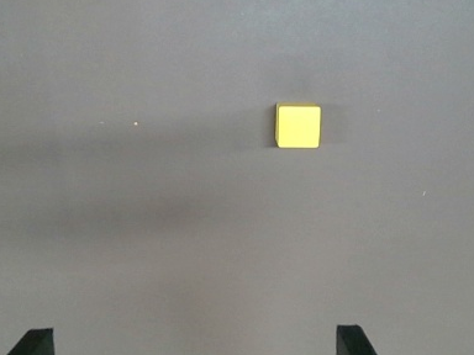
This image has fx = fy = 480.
is the gripper right of the small bright yellow cube block @ [296, 117]
1. Yes
2. No
Answer: 2. No
How far must I push the gripper forward so the fingertips line up with the small bright yellow cube block @ [296, 117]?
1. 413mm
2. 280mm
3. 190mm
4. 129mm
Answer: 1. 413mm
